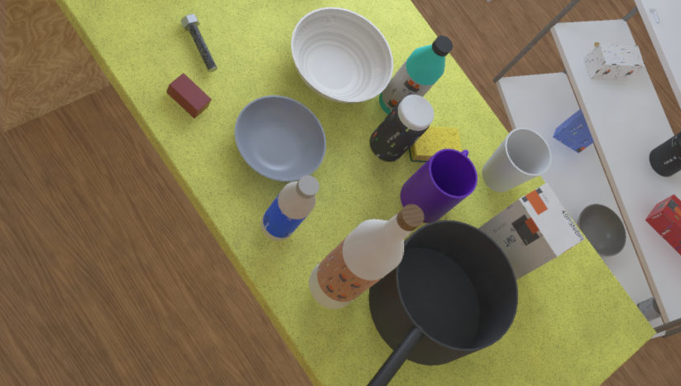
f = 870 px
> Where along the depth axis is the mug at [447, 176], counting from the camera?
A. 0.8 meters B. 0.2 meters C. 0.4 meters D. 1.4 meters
D
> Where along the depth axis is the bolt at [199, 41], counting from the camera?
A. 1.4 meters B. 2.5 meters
A
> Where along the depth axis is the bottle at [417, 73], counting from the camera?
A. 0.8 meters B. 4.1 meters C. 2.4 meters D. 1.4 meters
D
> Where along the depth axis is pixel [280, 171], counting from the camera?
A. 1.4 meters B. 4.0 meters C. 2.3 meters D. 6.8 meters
A
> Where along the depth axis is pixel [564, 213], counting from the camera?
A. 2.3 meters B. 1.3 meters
B
